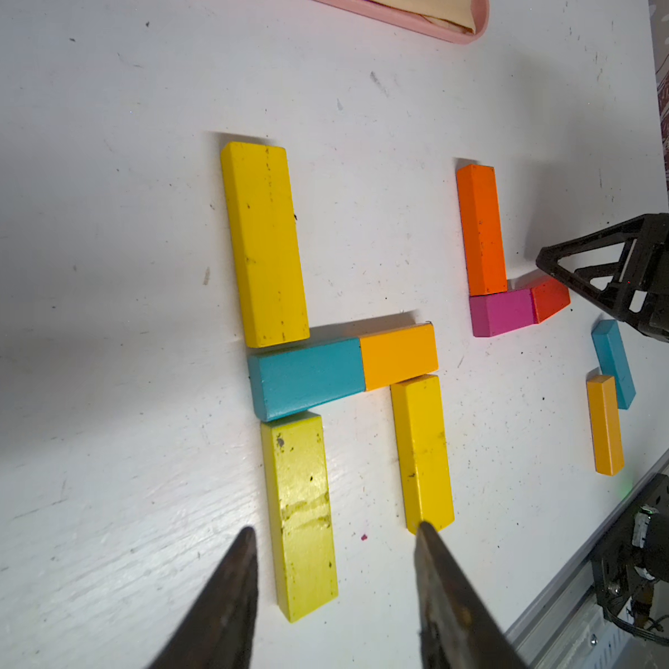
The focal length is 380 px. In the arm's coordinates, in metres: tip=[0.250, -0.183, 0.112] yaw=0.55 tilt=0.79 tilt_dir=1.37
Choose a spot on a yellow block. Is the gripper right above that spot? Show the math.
Yellow block: pixel (252, 163)
Where the gripper would land: (213, 457)
Offset right in the picture ≈ 0.011 m
Offset up in the picture ≈ 0.129 m
Picture right, in the arm's axes = (cos(yaw), sin(yaw)) = (cos(0.55), sin(0.55)) = (0.853, 0.523)
Picture up, in the arm's axes = (-sin(yaw), cos(yaw)) = (-0.523, 0.853)
Move = offset right × picture right + offset up × picture up = 0.011 × (0.853, 0.523) + 0.129 × (-0.523, 0.853) = (-0.058, 0.116) m
Target = tip + move = (0.250, -0.183) + (-0.058, 0.116) = (0.192, -0.067) m
Length of the move = √((-0.058)² + 0.116²) = 0.130 m
Lined up (within 0.02 m)? 0.130 ≥ 0.02, so no
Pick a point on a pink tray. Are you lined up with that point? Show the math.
Pink tray: pixel (430, 29)
Where the gripper would land: (213, 457)
Offset right in the picture ≈ 0.137 m
Offset up in the picture ≈ 0.253 m
Picture right, in the arm's axes = (cos(yaw), sin(yaw)) = (cos(0.55), sin(0.55)) = (0.853, 0.523)
Picture up, in the arm's axes = (-sin(yaw), cos(yaw)) = (-0.523, 0.853)
Move = offset right × picture right + offset up × picture up = 0.137 × (0.853, 0.523) + 0.253 × (-0.523, 0.853) = (-0.015, 0.287) m
Target = tip + move = (0.250, -0.183) + (-0.015, 0.287) = (0.235, 0.104) m
Length of the move = √((-0.015)² + 0.287²) = 0.287 m
Lined up (within 0.02 m)? 0.287 ≥ 0.02, so no
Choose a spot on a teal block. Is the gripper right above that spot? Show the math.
Teal block: pixel (296, 377)
Where the gripper would land: (213, 457)
Offset right in the picture ≈ 0.035 m
Offset up in the picture ≈ 0.035 m
Picture right, in the arm's axes = (cos(yaw), sin(yaw)) = (cos(0.55), sin(0.55)) = (0.853, 0.523)
Picture up, in the arm's axes = (-sin(yaw), cos(yaw)) = (-0.523, 0.853)
Move = offset right × picture right + offset up × picture up = 0.035 × (0.853, 0.523) + 0.035 × (-0.523, 0.853) = (0.012, 0.048) m
Target = tip + move = (0.250, -0.183) + (0.012, 0.048) = (0.262, -0.135) m
Length of the move = √(0.012² + 0.048²) = 0.049 m
Lined up (within 0.02 m)? 0.049 ≥ 0.02, so no
